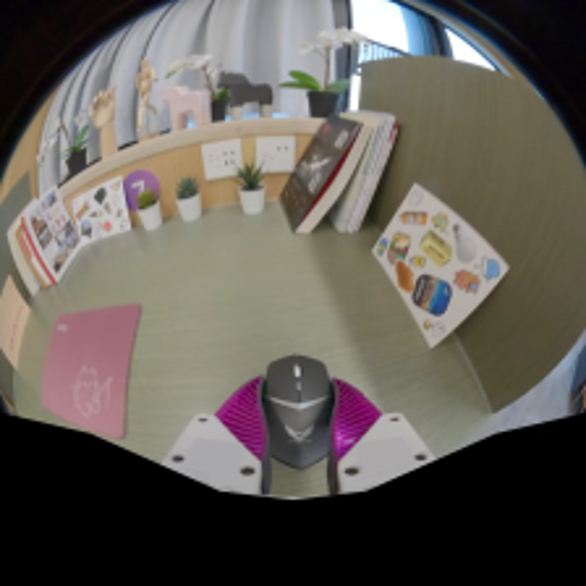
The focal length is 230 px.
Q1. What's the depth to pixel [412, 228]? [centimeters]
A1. 31.2

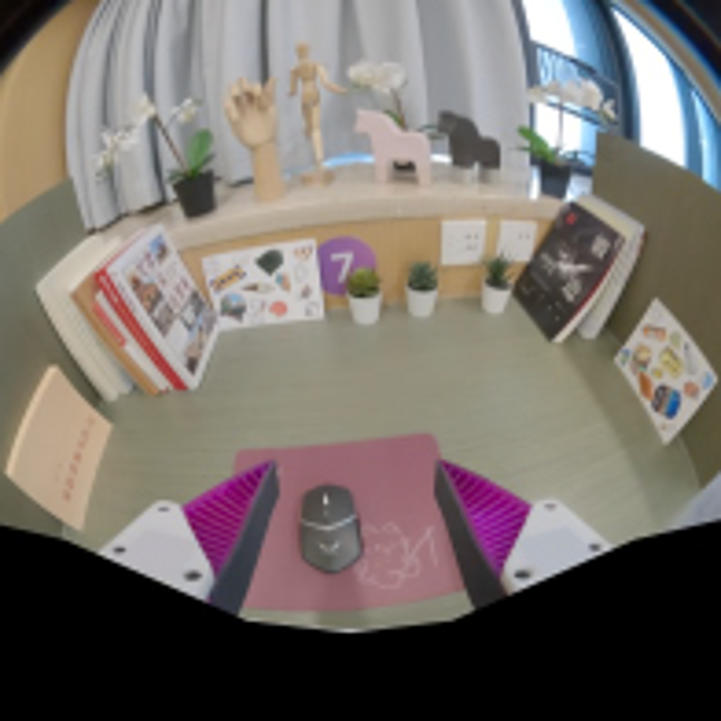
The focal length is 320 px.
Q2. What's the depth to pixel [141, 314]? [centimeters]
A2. 37.8

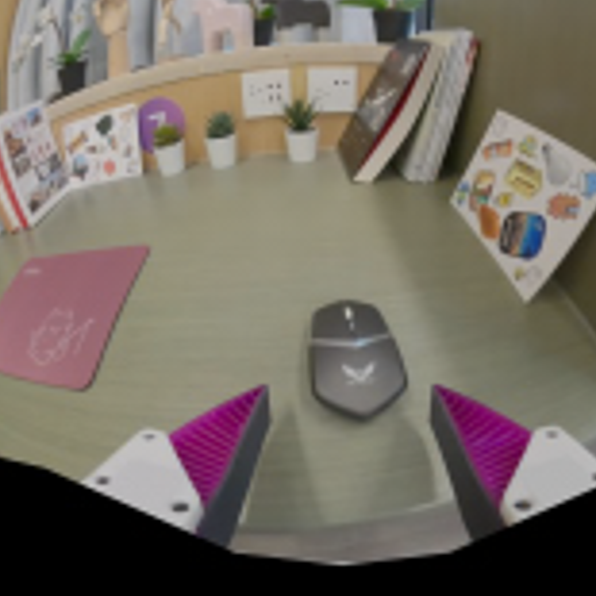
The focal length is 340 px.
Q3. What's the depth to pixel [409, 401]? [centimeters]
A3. 21.7

